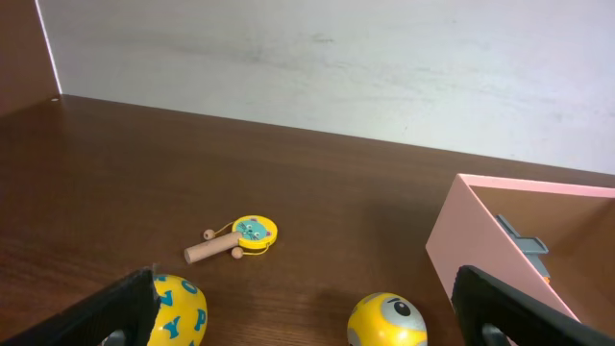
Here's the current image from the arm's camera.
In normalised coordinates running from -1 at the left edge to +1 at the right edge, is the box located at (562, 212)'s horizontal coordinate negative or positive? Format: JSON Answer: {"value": "positive"}
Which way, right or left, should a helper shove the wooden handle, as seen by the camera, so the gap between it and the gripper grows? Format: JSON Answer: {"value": "left"}
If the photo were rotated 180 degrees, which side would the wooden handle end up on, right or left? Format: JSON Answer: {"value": "right"}
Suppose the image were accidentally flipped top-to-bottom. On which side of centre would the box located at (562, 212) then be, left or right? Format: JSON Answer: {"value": "right"}
